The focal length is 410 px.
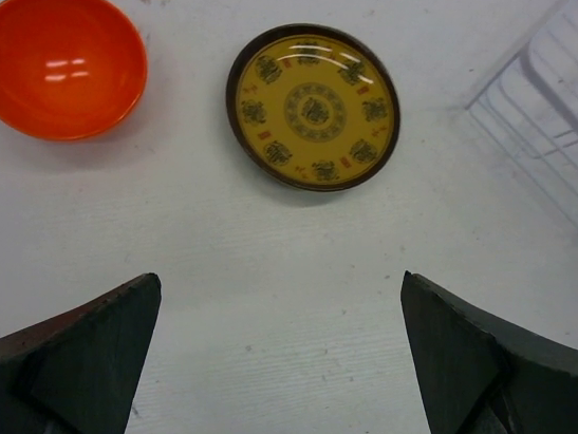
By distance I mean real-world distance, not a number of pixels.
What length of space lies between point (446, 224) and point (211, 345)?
236 millimetres

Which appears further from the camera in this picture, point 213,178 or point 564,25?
point 564,25

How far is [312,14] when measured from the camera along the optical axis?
39.1cm

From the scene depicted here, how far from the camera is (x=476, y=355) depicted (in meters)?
0.09

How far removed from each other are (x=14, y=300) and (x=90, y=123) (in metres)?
0.14

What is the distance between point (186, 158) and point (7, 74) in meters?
0.14

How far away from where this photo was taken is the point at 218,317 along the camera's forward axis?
0.33 m

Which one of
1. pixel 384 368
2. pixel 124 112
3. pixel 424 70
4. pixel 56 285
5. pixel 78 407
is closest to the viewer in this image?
pixel 78 407

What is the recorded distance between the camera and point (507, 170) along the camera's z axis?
0.40 metres

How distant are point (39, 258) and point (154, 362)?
0.12 m

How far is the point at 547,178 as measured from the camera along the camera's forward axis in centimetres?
40.8

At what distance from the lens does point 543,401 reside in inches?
2.45

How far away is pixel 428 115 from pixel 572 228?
0.612 ft

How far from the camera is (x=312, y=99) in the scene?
360 millimetres

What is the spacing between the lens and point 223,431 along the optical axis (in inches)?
12.57

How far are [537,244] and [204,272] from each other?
31.8 cm

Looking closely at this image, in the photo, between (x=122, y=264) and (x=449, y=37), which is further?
(x=449, y=37)

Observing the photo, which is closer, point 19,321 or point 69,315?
point 69,315

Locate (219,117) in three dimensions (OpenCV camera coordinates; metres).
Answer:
(-0.060, -0.085, 0.360)

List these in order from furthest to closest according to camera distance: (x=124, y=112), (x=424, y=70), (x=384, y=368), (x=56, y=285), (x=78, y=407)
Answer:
(x=424, y=70) → (x=384, y=368) → (x=56, y=285) → (x=124, y=112) → (x=78, y=407)

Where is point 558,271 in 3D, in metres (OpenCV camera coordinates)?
(0.265, 0.054, 0.393)

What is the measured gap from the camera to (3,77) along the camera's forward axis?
0.965 ft

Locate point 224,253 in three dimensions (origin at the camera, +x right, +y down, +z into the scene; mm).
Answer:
(-53, 31, 342)
